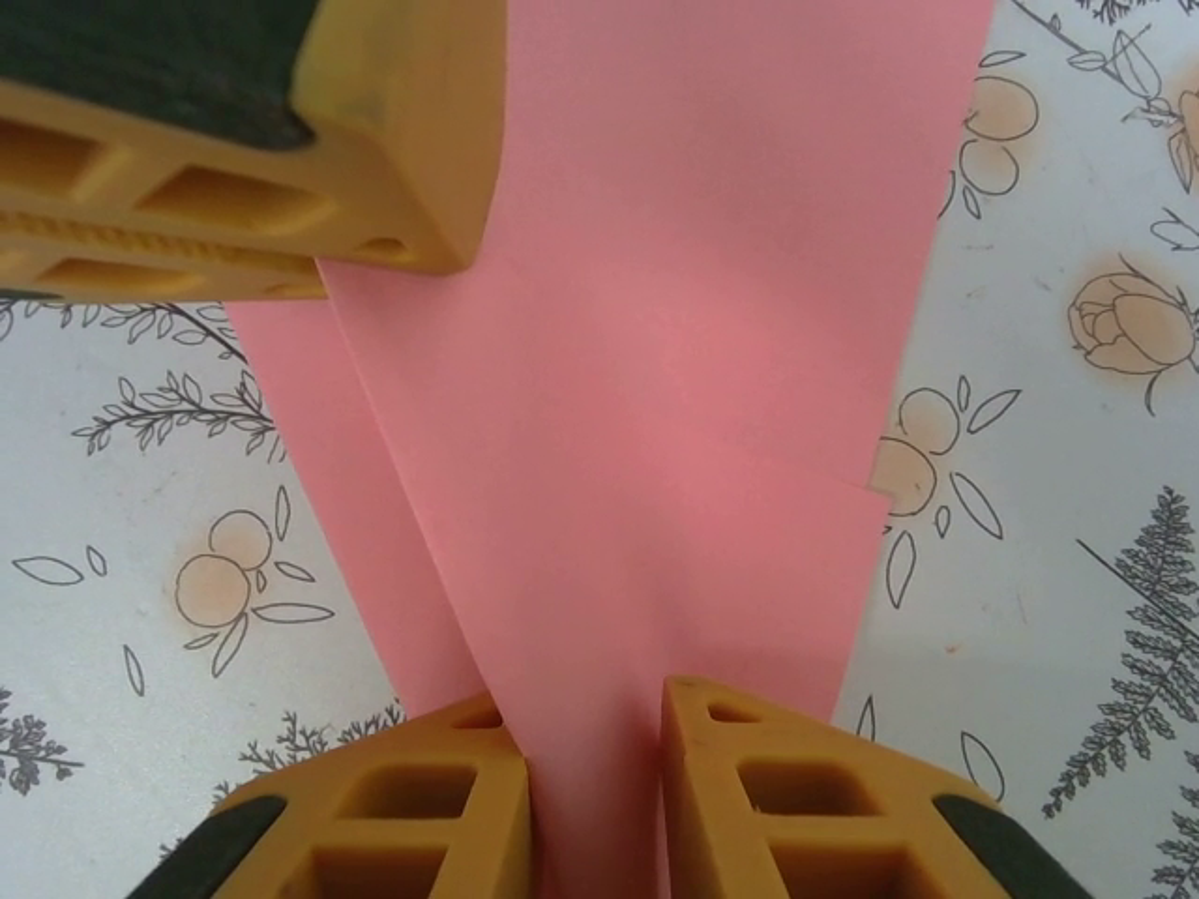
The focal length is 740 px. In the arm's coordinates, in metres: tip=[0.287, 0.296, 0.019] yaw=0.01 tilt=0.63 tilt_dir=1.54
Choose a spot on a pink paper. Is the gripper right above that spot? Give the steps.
Pink paper: pixel (293, 341)
Going straight down, the gripper lands at: (606, 717)
Offset right in the image: about -0.043 m
Offset up in the image: about 0.050 m
Image right, in the arm's axes = (cos(yaw), sin(yaw)) = (cos(0.01), sin(0.01)) = (1.000, 0.010)
Image up, in the arm's axes = (-sin(yaw), cos(yaw)) = (-0.010, 1.000)
Move = offset right * image right + offset up * image up = -0.043 * (1.000, 0.010) + 0.050 * (-0.010, 1.000) = (-0.043, 0.050) m
Goal = tip + move = (0.287, 0.296) + (-0.043, 0.050) = (0.244, 0.346) m
Distance to move = sqrt((-0.043)^2 + 0.050^2) = 0.066 m
Lined up (within 0.02 m)? 0.066 >= 0.02, so no
